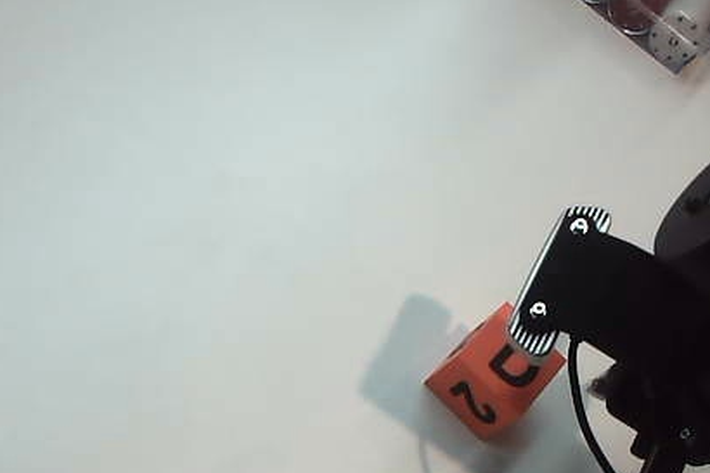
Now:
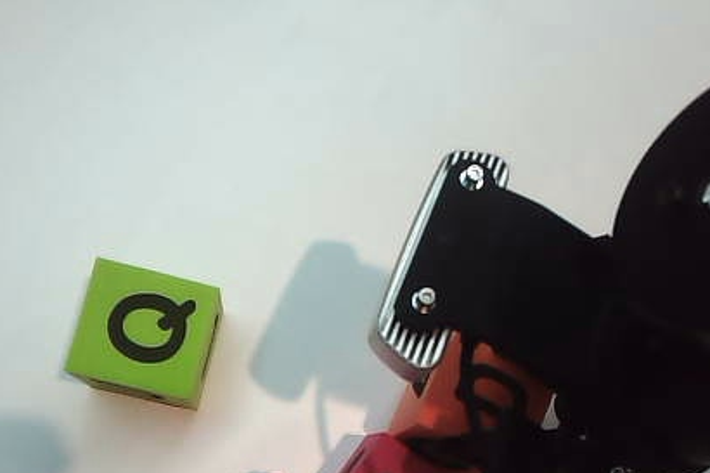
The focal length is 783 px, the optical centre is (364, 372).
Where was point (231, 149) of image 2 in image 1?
[6, 397]
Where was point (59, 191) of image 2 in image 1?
out of view
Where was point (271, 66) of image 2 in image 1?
[48, 316]
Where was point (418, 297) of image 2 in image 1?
moved
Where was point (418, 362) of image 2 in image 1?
moved
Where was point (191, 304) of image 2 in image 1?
out of view
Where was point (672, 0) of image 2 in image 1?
[414, 246]
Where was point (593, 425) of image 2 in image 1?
moved
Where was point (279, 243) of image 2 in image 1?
out of view
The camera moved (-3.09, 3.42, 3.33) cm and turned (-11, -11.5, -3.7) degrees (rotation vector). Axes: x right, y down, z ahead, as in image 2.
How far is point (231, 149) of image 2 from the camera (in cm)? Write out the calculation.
Same point in image 1: (6, 397)
Lens distortion: small
Corrected for the turn = (6, 397) rotated by (11, 11.5, 3.7) degrees = (183, 231)
Parallax in y = 231 - 149 = 82 px
Pixels from centre = 231 - 372 = -141 px
Depth = (focal length × move down - pixels from centre × move ahead) / parallax = (783 × 3.42 - (-141) × 3.33) / 82 = (2677.86 - (-469.53)) / 82 = 3147.39 / 82 = 38.4 cm
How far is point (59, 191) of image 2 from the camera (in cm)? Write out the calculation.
Same point in image 1: out of view, so can't triangulate
Depth by eye ≈ 37.7 cm
